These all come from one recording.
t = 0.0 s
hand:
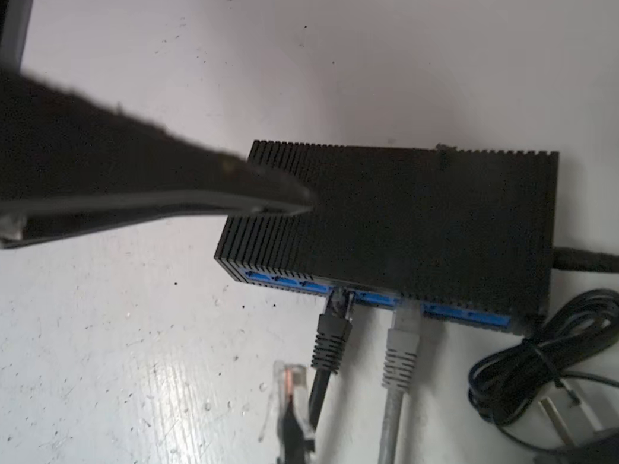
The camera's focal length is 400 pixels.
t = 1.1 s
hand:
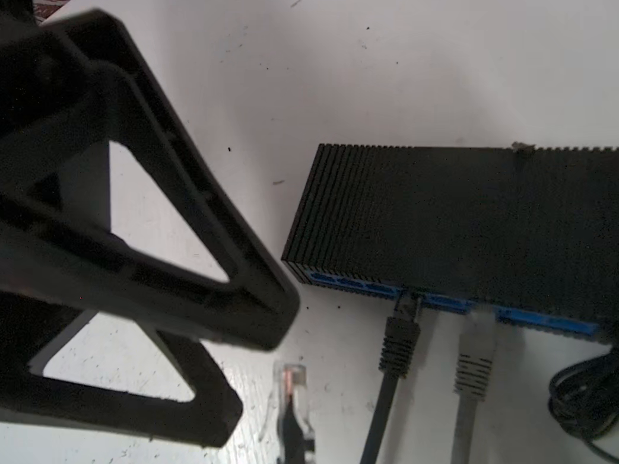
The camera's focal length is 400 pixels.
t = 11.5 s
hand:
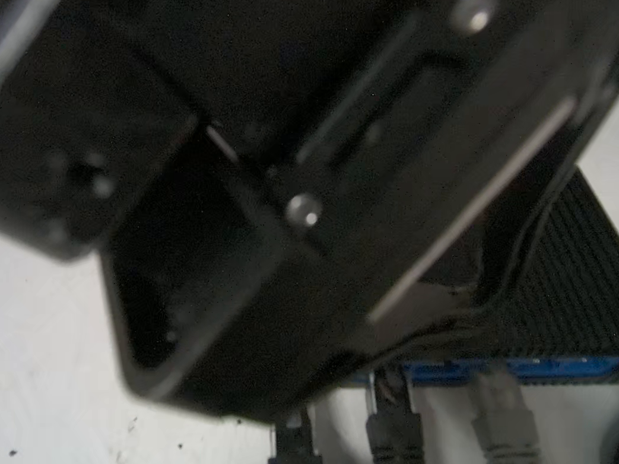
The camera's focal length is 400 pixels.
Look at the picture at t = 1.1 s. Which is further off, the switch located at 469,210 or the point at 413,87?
point at 413,87
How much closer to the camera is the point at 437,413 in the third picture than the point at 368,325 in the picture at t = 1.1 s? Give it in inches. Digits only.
2.9
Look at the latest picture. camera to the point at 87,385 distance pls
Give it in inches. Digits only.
4.6
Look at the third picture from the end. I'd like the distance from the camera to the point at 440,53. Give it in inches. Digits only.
9.5
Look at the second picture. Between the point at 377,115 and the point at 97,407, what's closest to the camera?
point at 97,407
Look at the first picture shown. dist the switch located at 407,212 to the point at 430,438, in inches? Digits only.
3.4
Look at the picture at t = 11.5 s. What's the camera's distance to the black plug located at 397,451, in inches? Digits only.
3.8
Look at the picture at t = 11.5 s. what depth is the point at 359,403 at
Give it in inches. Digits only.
4.7
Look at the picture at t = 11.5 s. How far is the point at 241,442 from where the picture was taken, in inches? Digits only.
4.3
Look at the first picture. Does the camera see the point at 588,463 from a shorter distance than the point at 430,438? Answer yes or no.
Yes
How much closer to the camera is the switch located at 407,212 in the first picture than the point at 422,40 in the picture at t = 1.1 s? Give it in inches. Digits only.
3.5
